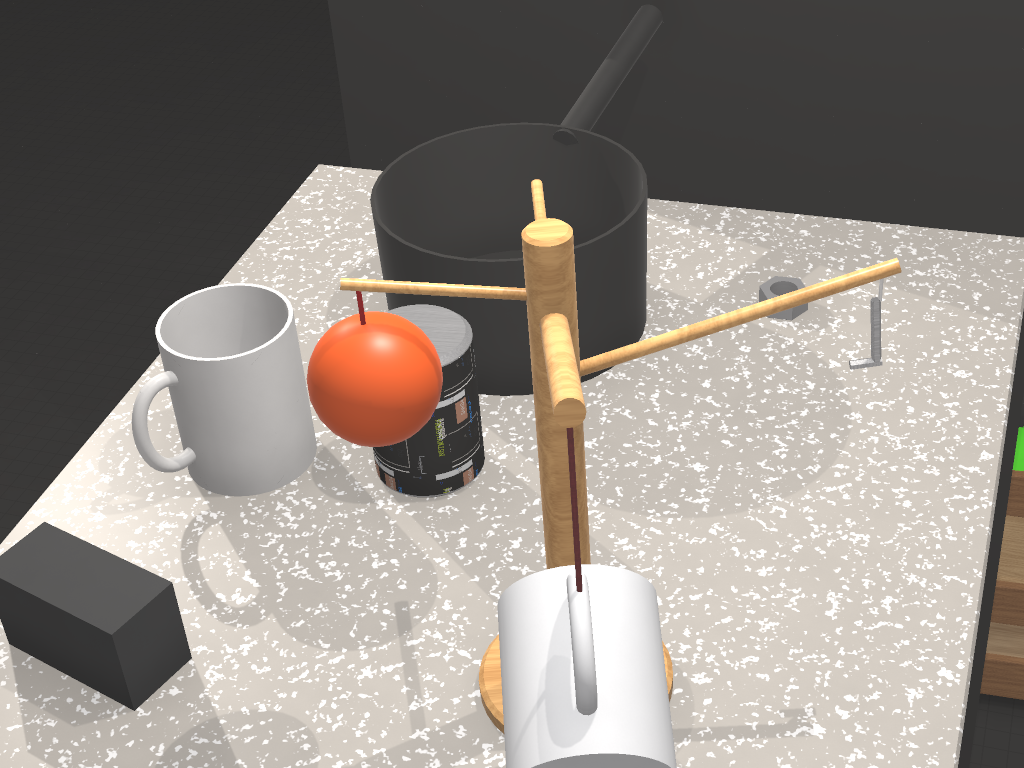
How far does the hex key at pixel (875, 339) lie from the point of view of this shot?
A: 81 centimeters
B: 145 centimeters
A
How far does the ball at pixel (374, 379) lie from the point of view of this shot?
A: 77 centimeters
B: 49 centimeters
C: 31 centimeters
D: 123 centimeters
A
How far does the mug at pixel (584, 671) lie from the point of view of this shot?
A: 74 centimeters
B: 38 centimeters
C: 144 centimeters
A
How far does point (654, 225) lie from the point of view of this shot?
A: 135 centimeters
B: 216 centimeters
A
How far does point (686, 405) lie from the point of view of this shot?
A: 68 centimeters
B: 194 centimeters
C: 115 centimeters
C
